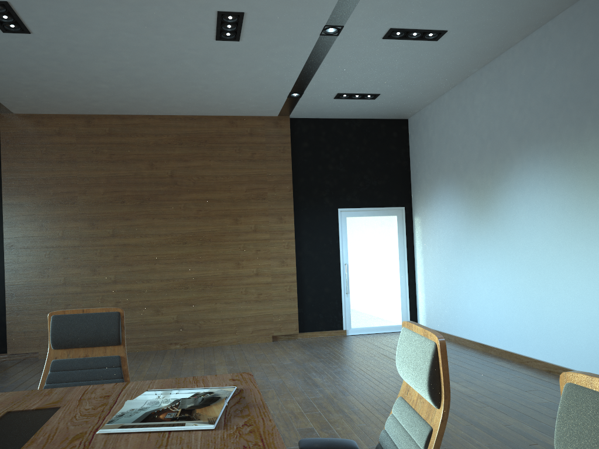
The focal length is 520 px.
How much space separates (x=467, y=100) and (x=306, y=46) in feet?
8.52

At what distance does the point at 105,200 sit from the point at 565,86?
6414mm

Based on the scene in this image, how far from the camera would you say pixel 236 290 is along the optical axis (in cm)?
838

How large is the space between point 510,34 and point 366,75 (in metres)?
1.82

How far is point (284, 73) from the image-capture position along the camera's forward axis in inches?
260

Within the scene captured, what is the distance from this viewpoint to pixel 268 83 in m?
6.98

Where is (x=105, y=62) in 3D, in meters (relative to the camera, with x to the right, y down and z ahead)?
(-2.26, -2.16, 6.02)

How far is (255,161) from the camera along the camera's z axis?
334 inches

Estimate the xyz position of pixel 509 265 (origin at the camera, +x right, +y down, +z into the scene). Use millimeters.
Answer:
(2549, 210, 6280)

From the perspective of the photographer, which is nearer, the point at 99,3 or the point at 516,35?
the point at 99,3

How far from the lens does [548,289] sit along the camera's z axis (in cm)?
560

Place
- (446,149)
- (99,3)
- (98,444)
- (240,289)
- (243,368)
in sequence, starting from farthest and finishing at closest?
(240,289) > (446,149) > (243,368) > (99,3) > (98,444)

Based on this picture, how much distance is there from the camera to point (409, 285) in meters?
9.04

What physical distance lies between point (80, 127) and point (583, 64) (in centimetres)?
682

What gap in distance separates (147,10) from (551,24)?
407 cm

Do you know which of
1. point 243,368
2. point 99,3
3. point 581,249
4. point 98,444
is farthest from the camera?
point 243,368

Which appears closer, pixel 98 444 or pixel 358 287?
pixel 98 444

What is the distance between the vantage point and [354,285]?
29.1 ft

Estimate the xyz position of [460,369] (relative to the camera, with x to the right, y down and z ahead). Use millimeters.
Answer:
(1844, 1383, 5931)

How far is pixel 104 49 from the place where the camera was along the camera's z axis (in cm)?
566

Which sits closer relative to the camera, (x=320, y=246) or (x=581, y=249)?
(x=581, y=249)

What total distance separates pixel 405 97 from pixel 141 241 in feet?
15.2

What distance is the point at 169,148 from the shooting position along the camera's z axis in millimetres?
8239
